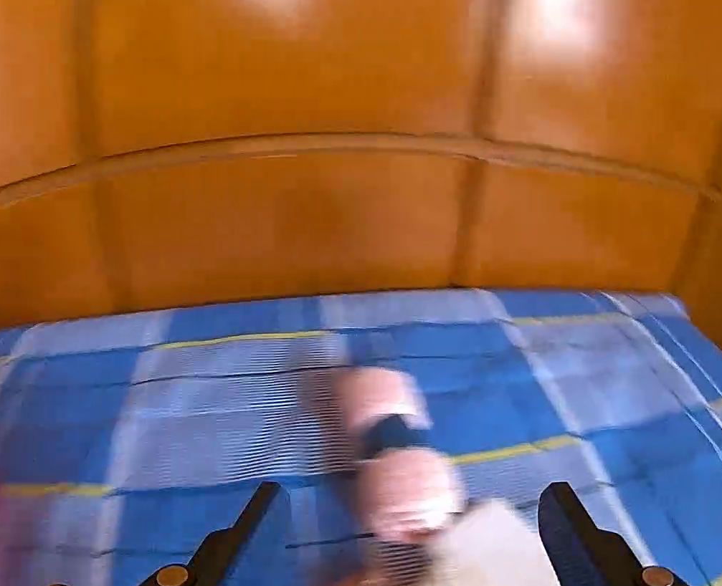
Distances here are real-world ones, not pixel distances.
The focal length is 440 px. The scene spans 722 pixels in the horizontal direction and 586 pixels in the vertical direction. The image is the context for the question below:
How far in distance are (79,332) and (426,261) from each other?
38.4 centimetres

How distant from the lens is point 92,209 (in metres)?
0.388

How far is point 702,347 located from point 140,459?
57.4 cm

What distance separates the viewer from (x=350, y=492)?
0.254 m

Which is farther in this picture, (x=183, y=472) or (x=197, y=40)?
(x=197, y=40)

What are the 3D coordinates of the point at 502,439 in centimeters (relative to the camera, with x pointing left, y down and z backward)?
(-10.3, 10.5, -29.5)

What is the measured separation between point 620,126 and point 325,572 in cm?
52.5

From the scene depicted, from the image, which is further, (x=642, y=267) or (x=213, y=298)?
(x=642, y=267)

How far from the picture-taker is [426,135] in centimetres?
41.4

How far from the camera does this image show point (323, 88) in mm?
376

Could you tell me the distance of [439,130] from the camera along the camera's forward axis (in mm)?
413

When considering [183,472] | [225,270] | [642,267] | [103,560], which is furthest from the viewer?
[642,267]

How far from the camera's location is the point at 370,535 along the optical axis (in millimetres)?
228

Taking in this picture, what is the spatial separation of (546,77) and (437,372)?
0.323 metres

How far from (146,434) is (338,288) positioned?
26.4 cm

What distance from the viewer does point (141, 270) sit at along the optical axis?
0.433 m

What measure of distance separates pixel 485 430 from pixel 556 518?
228 millimetres

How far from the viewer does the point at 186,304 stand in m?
0.463

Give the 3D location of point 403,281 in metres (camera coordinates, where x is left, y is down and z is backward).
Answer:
(-0.047, -0.013, -0.497)

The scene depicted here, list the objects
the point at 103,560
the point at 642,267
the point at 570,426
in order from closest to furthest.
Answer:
the point at 103,560 < the point at 570,426 < the point at 642,267

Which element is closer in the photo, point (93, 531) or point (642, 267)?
point (93, 531)

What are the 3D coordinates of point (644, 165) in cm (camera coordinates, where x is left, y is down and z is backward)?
(-34.2, -17.5, -45.3)

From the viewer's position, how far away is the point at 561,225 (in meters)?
0.486
